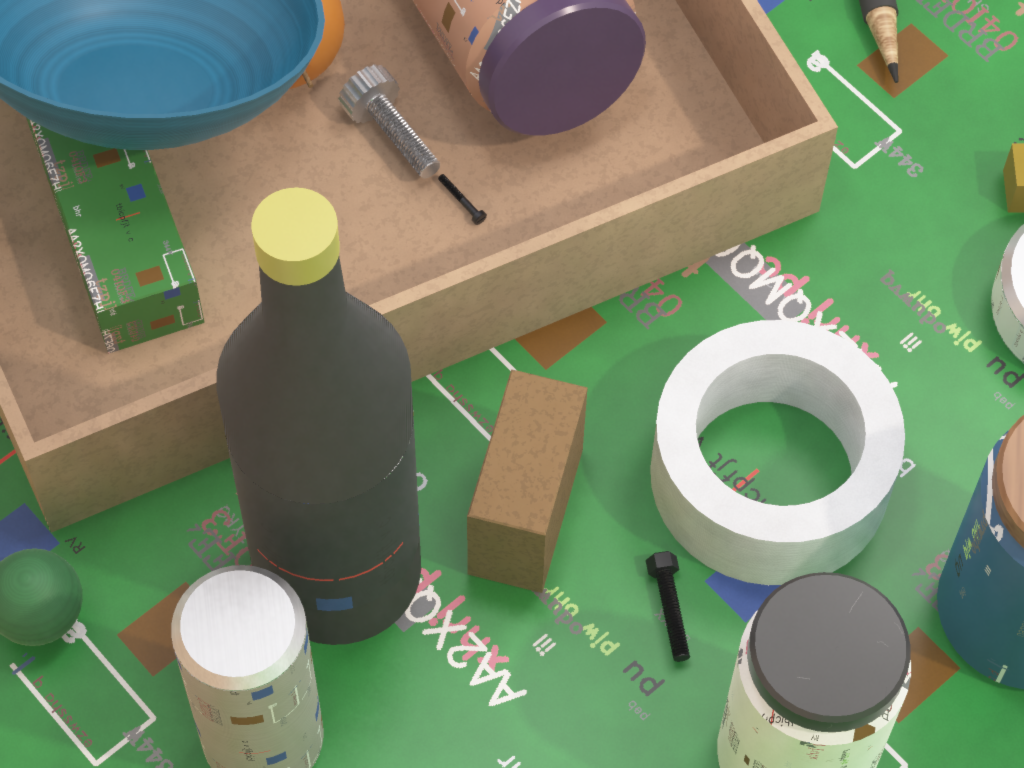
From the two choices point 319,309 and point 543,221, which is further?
point 543,221

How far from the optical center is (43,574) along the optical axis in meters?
1.11

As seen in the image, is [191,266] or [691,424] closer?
[691,424]

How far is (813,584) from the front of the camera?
3.346 ft

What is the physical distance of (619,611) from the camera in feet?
3.79

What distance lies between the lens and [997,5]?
1.31m

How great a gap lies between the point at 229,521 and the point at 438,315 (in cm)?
13.5

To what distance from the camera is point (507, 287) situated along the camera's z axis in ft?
3.84

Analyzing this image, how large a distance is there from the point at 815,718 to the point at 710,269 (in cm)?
30.5

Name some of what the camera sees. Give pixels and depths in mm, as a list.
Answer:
- box (526,480): 1112 mm
- bottle (322,430): 971 mm

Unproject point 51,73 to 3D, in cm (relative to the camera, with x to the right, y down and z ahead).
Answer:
(-21.5, -14.5, 119.8)

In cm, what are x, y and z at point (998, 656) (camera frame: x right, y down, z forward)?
(21.1, 11.8, 111.3)

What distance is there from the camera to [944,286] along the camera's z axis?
123.4 centimetres

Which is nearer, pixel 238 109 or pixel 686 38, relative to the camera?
pixel 238 109

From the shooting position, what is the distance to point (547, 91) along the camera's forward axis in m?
1.21

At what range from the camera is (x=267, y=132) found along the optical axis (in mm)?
1267

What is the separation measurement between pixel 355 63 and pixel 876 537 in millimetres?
356

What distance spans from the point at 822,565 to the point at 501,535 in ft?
0.49
